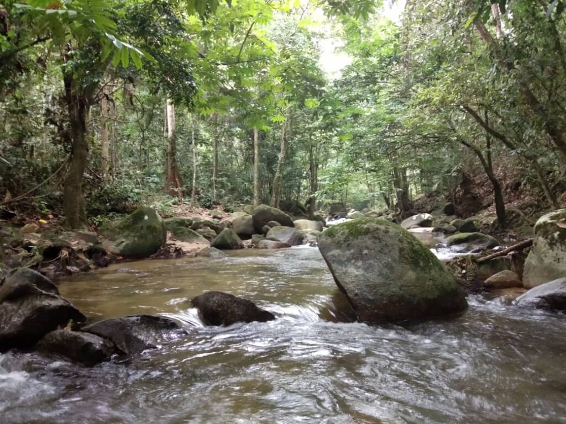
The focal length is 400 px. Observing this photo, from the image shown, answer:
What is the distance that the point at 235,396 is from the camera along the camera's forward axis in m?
3.15

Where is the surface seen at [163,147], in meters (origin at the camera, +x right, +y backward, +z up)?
(-5.91, -19.80, 3.18)

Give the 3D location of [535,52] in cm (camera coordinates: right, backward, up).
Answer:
(409, -650, 259)

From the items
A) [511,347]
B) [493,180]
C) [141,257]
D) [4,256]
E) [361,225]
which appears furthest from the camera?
[493,180]

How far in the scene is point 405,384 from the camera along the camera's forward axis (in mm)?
3367

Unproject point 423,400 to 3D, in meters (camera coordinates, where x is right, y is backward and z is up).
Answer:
(1.08, -3.08, -1.45)

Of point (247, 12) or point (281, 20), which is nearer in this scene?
point (247, 12)

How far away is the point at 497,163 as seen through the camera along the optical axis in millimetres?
15906

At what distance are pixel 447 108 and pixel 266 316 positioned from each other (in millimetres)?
8124

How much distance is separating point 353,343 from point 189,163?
740 inches

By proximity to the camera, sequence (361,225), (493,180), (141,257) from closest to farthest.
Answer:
(361,225)
(141,257)
(493,180)

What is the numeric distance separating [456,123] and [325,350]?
10020mm

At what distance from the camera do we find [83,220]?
1012 centimetres

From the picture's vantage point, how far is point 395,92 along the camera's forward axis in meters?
14.4

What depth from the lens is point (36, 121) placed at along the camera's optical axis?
10812 mm

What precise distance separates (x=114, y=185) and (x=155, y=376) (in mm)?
10453

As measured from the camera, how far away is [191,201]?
1773 cm

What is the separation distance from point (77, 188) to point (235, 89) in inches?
182

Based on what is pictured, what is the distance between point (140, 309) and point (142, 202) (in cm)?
905

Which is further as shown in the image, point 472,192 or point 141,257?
point 472,192

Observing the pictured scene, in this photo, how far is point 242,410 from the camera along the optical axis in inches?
116

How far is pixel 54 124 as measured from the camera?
10.4m
